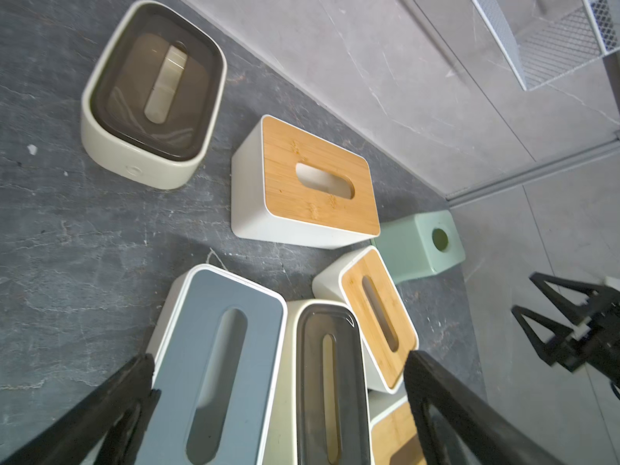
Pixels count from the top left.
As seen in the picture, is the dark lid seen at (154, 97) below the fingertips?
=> No.
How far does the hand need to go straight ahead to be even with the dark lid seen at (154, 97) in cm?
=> 24.3 centimeters.
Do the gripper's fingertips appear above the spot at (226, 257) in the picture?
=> No.
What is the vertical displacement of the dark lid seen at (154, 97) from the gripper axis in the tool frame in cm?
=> 7.4 centimeters up.
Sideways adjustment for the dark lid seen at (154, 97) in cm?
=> 13.7 centimeters left.
